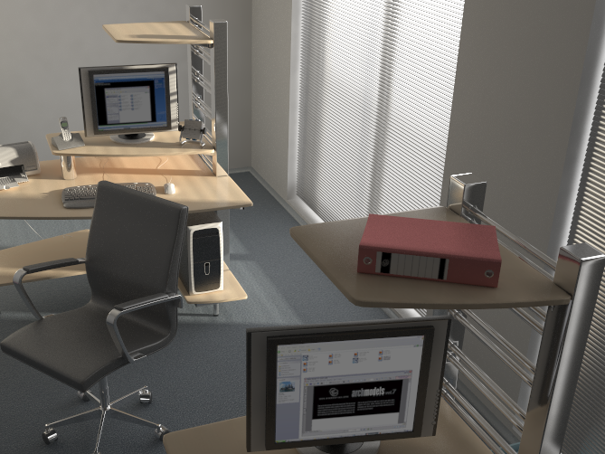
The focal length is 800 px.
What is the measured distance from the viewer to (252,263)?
5.11 m

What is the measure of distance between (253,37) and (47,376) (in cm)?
324

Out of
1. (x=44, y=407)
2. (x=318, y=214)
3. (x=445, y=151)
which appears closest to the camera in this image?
(x=44, y=407)

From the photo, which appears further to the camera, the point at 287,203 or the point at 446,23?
the point at 287,203

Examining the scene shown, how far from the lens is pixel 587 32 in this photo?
2.89m

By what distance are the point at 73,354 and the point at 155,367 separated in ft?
3.00

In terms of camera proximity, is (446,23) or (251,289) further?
(251,289)

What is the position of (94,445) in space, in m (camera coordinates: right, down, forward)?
(-0.92, 0.96, 3.47)

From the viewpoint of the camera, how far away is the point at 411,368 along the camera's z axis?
2.05m

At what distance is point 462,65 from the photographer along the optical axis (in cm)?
363

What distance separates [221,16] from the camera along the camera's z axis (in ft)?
19.8

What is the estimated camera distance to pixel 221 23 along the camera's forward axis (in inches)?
162

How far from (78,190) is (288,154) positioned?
1995mm

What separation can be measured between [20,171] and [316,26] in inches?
81.6

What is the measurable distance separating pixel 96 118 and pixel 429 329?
2.86 metres

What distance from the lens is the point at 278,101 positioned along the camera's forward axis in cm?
583

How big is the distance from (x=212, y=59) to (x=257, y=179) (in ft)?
7.43

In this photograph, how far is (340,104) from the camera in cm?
504

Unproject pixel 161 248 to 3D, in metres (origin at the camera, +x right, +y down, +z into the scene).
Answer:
(-0.58, 0.09, 3.31)

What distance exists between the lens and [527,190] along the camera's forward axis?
10.8ft

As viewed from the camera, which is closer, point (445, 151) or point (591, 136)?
point (591, 136)

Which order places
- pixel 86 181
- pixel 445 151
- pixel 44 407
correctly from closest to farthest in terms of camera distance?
1. pixel 44 407
2. pixel 445 151
3. pixel 86 181

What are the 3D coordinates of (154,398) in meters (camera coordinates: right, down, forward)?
(-0.71, 0.82, 3.80)
